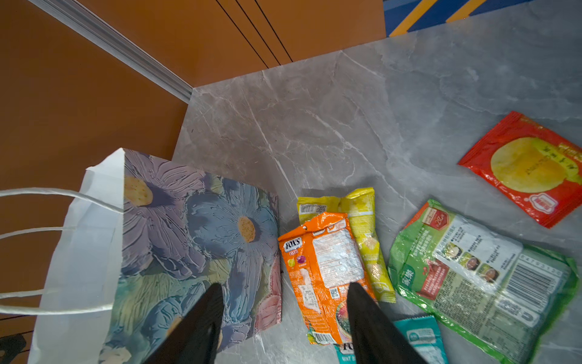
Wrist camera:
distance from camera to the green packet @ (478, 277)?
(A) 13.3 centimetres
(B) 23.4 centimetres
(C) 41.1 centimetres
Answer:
B
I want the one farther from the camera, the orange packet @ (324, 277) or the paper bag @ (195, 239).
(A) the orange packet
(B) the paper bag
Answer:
A
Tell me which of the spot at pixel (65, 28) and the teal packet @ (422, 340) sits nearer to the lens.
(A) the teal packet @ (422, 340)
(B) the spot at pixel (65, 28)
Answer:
A
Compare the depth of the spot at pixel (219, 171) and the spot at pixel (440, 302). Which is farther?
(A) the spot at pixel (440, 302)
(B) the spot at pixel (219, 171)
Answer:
B
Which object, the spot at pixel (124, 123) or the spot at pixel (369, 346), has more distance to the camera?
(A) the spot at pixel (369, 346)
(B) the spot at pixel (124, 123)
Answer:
B
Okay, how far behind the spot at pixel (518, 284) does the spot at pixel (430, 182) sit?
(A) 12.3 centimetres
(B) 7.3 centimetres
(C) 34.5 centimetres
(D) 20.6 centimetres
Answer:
B
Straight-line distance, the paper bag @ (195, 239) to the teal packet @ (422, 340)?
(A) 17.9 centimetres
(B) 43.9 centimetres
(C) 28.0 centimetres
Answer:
C
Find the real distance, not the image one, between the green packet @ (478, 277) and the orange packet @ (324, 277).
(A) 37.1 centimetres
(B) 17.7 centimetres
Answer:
B
